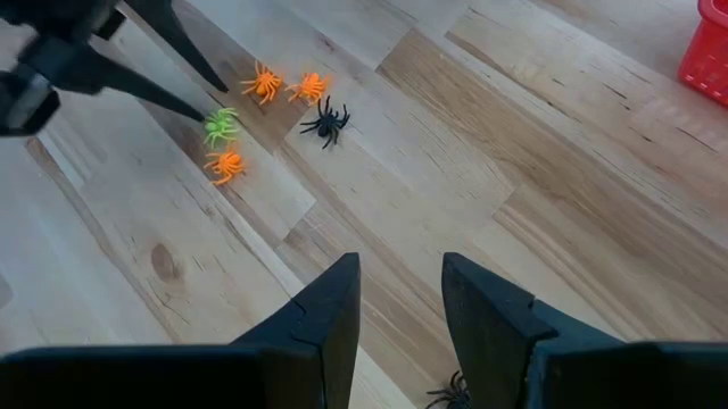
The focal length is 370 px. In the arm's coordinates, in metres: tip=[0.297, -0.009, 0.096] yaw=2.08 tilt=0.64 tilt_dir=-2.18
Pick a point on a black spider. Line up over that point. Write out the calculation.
Black spider: pixel (330, 124)
Going straight down, the gripper lands at: (449, 275)
Offset right in the image ≈ -0.073 m
Offset up in the image ≈ 0.098 m
Image right, in the arm's axes = (cos(yaw), sin(yaw)) = (cos(2.08), sin(2.08)) = (-0.487, 0.873)
Image up, in the arm's axes = (-sin(yaw), cos(yaw)) = (-0.873, -0.487)
Move = offset right * image right + offset up * image up = -0.073 * (-0.487, 0.873) + 0.098 * (-0.873, -0.487) = (-0.050, -0.111) m
Target = tip + move = (0.297, -0.009) + (-0.050, -0.111) = (0.247, -0.120) m
Distance to move = sqrt((-0.050)^2 + (-0.111)^2) = 0.122 m
Lined up to begin with (within 0.02 m)? 0.122 >= 0.02, so no
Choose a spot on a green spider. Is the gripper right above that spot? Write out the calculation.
Green spider: pixel (218, 123)
Going straight down, the gripper lands at: (449, 275)
Offset right in the image ≈ -0.161 m
Offset up in the image ≈ 0.110 m
Image right, in the arm's axes = (cos(yaw), sin(yaw)) = (cos(2.08), sin(2.08)) = (-0.487, 0.873)
Image up, in the arm's axes = (-sin(yaw), cos(yaw)) = (-0.873, -0.487)
Move = offset right * image right + offset up * image up = -0.161 * (-0.487, 0.873) + 0.110 * (-0.873, -0.487) = (-0.018, -0.194) m
Target = tip + move = (0.297, -0.009) + (-0.018, -0.194) = (0.279, -0.203) m
Distance to move = sqrt((-0.018)^2 + (-0.194)^2) = 0.195 m
Lined up (within 0.02 m)? 0.195 >= 0.02, so no
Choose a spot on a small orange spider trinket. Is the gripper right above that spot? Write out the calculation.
Small orange spider trinket: pixel (229, 165)
Going straight down, the gripper lands at: (449, 275)
Offset right in the image ≈ -0.149 m
Offset up in the image ≈ 0.076 m
Image right, in the arm's axes = (cos(yaw), sin(yaw)) = (cos(2.08), sin(2.08)) = (-0.487, 0.873)
Image up, in the arm's axes = (-sin(yaw), cos(yaw)) = (-0.873, -0.487)
Move = offset right * image right + offset up * image up = -0.149 * (-0.487, 0.873) + 0.076 * (-0.873, -0.487) = (0.006, -0.167) m
Target = tip + move = (0.297, -0.009) + (0.006, -0.167) = (0.303, -0.176) m
Distance to move = sqrt(0.006^2 + (-0.167)^2) = 0.167 m
Lined up (within 0.02 m)? 0.167 >= 0.02, so no
